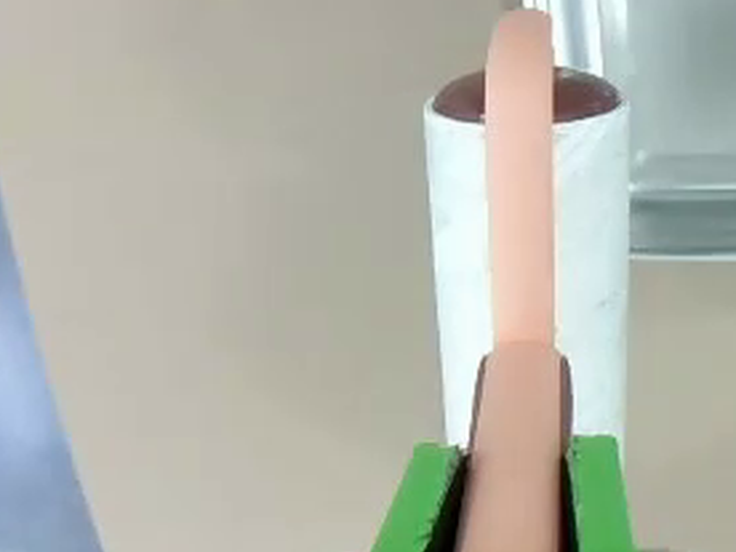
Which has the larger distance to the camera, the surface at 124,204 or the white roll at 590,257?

My answer is the surface at 124,204.

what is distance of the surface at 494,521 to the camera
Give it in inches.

That's 5.0 in.

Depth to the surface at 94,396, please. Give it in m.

The surface at 94,396 sits about 0.583 m away.

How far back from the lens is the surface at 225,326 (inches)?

I'd estimate 20.5 in.

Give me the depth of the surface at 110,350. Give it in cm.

About 56.3 cm.

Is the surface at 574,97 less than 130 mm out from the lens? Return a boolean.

False

